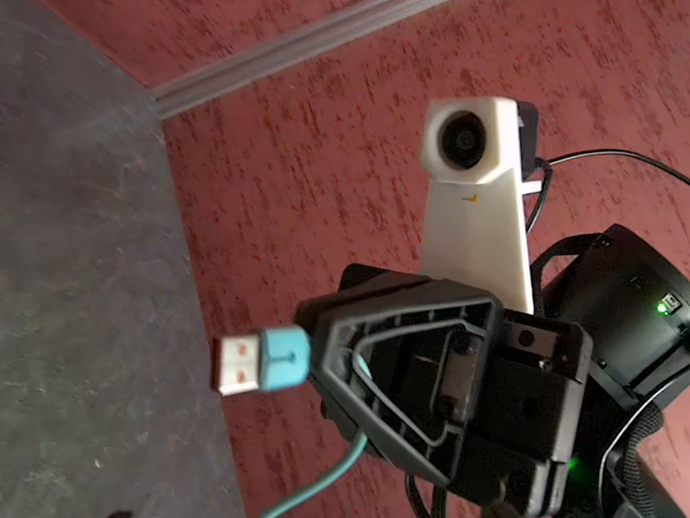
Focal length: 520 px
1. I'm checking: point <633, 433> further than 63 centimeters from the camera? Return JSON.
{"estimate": false}
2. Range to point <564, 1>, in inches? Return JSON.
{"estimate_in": 29.3}
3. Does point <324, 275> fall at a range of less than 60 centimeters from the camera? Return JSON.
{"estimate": false}
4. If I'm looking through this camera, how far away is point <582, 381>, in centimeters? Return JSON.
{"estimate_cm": 19.6}
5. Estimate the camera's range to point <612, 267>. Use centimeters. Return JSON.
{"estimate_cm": 26.2}
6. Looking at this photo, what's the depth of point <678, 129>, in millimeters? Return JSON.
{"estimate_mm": 709}
